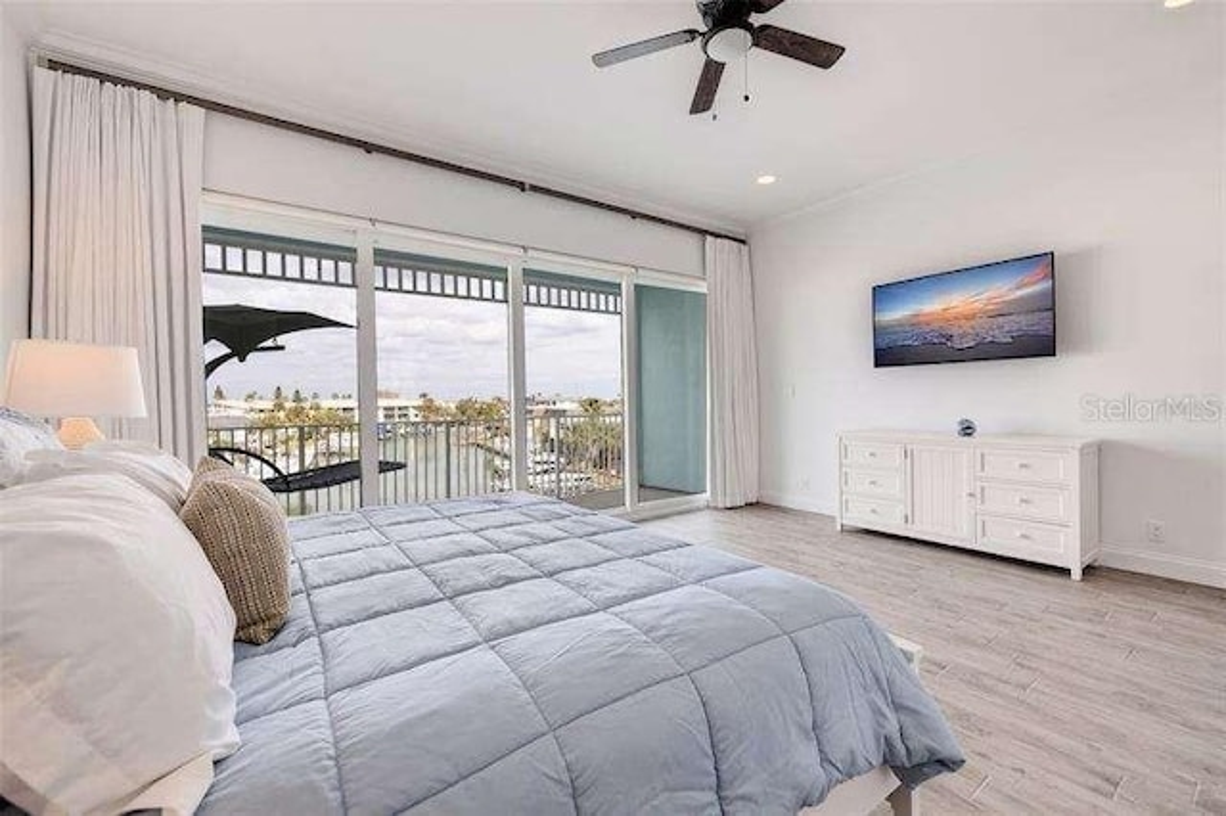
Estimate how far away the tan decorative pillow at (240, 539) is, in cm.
116.2
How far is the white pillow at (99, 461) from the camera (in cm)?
128.9
